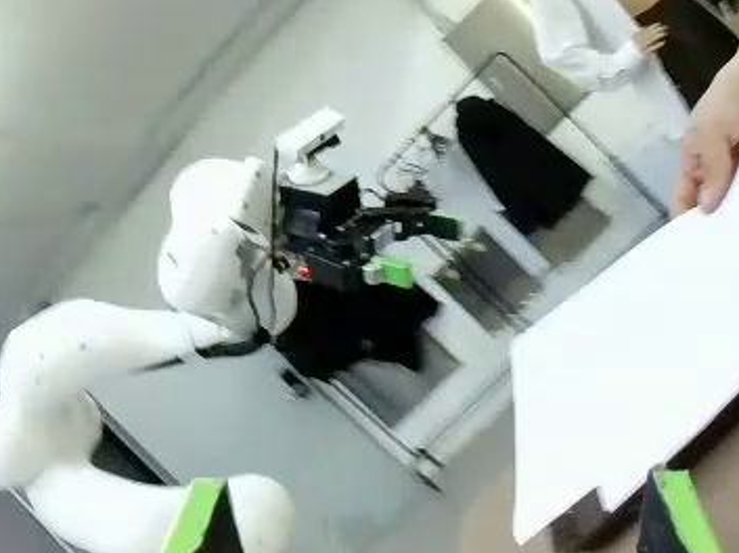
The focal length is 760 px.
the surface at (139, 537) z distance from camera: 34.4 in
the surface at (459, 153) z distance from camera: 181.3 in
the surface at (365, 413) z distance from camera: 199.9 in
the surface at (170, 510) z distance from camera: 35.4 in
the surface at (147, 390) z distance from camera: 203.5 in
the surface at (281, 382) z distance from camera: 199.5 in
